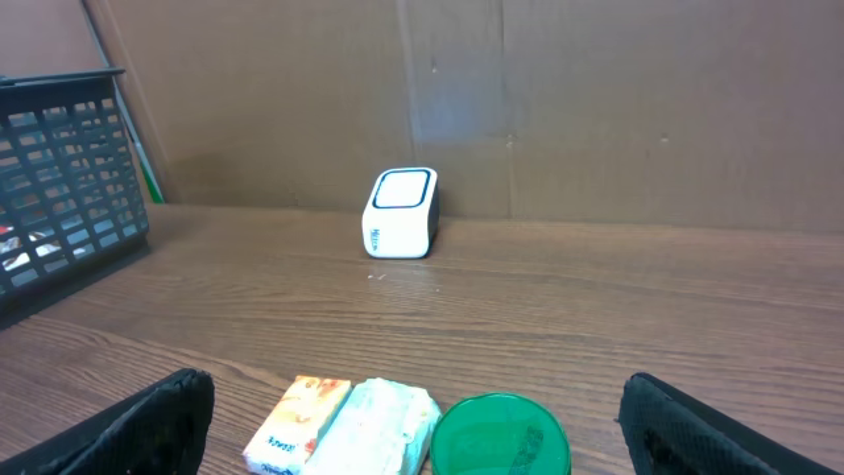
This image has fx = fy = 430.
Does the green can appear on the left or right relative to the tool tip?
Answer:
right
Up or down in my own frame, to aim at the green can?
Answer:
down
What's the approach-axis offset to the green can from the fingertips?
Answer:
7.5 cm
